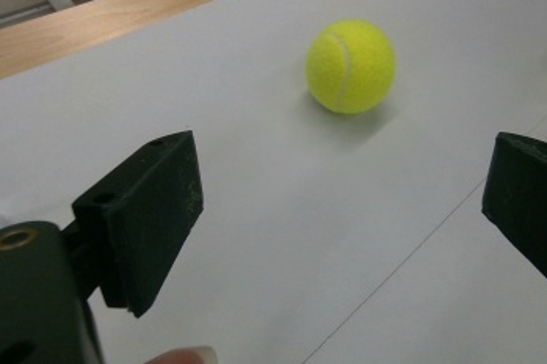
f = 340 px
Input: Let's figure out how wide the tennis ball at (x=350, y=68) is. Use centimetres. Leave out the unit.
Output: 6.1
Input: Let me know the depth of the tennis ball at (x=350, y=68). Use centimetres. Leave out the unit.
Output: 22.2
